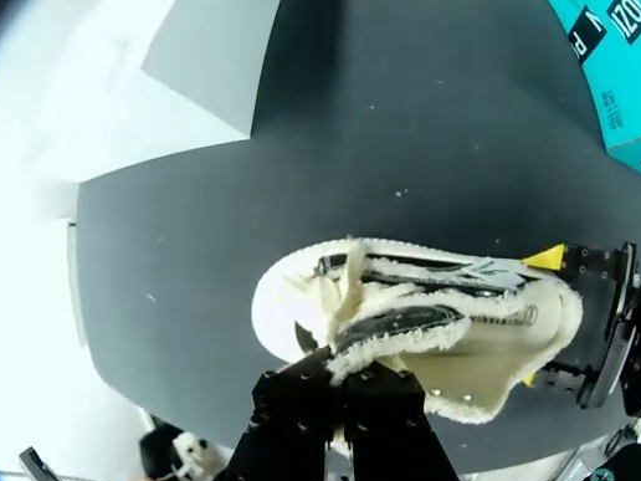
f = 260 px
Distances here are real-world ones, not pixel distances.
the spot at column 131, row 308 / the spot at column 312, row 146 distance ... 12 in
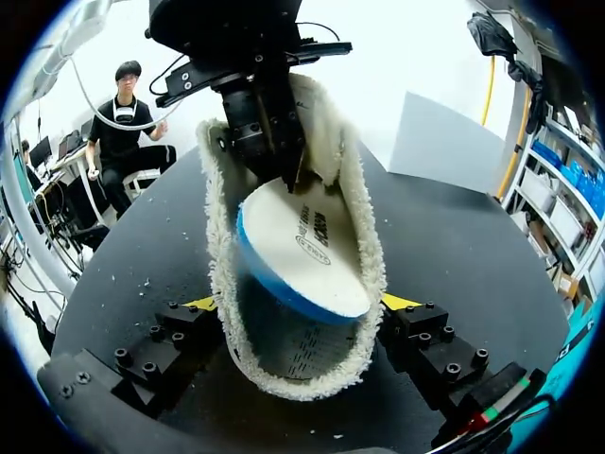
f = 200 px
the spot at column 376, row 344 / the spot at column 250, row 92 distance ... 7 in
